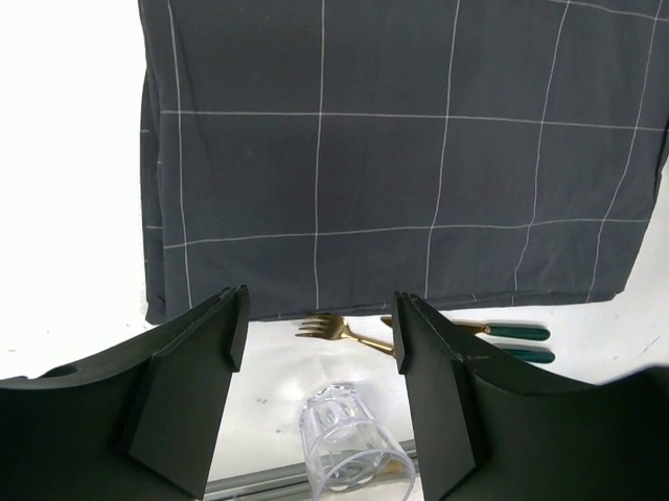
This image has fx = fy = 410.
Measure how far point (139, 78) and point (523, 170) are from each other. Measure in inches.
Approx. 11.8 inches.
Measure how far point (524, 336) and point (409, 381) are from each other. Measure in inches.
Approx. 13.6 inches.
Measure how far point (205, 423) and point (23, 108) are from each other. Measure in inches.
Approx. 9.2 inches.
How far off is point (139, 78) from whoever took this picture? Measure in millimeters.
Approx. 250 millimeters.
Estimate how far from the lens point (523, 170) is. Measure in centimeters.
Approx. 34.8 centimeters.
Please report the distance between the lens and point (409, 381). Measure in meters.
Approx. 0.126 meters.
